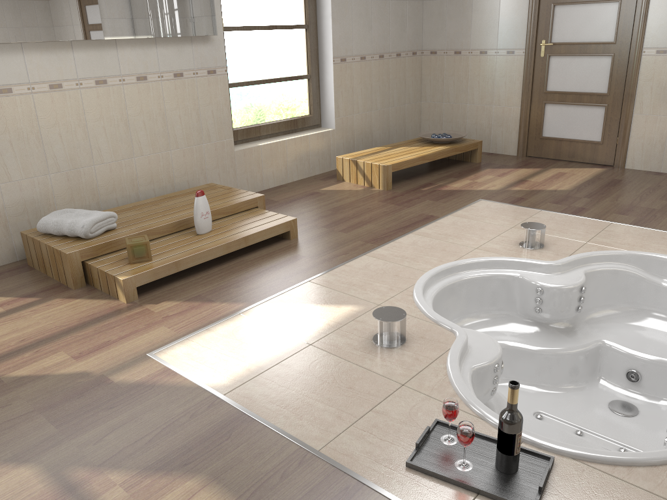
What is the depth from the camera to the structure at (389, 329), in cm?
256.6
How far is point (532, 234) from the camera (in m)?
3.54
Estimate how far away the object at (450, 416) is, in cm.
190.7
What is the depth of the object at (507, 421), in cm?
175.6
